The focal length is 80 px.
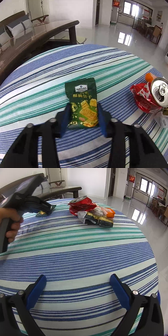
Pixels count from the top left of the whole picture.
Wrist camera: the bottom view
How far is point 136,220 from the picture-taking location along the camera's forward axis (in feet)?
4.36

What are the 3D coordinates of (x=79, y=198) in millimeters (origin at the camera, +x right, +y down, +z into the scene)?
(-9, -155, 194)

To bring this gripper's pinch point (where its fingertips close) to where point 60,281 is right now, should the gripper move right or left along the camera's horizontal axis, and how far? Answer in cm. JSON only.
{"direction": "left", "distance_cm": 2.4}

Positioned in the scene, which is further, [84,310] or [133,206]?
[133,206]

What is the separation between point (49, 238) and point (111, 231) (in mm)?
150

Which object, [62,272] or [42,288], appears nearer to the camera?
[42,288]

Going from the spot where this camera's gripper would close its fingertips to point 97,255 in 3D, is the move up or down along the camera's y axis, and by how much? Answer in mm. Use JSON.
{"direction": "up", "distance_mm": 35}

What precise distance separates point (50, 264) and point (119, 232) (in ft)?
0.59

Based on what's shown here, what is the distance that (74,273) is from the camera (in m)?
0.12

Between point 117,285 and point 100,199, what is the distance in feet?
8.31

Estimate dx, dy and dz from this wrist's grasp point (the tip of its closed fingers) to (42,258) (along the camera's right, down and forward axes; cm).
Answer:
(-6.4, -2.9, 0.1)

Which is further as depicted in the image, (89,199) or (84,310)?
(89,199)

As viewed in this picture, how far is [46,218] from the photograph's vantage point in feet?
0.72

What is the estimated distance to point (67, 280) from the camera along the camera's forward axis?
108mm

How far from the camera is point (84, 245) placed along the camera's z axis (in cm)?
15.3

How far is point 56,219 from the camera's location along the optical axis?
216 millimetres

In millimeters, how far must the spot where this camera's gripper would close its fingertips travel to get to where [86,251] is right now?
47

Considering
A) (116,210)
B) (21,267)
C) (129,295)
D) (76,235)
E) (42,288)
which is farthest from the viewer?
(116,210)

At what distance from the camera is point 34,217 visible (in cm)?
23.4

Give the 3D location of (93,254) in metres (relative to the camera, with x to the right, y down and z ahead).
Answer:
(0.017, 0.004, 0.141)

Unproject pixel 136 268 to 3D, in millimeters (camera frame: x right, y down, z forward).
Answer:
(101, 29, 126)

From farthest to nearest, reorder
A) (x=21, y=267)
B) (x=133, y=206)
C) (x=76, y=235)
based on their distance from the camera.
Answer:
(x=133, y=206) > (x=76, y=235) > (x=21, y=267)

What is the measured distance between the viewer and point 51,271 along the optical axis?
11.5cm

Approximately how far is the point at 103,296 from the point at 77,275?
0.163 ft

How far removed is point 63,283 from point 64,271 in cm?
2.0

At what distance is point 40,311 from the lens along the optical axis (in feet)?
0.24

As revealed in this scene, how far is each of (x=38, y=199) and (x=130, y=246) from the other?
23.4 centimetres
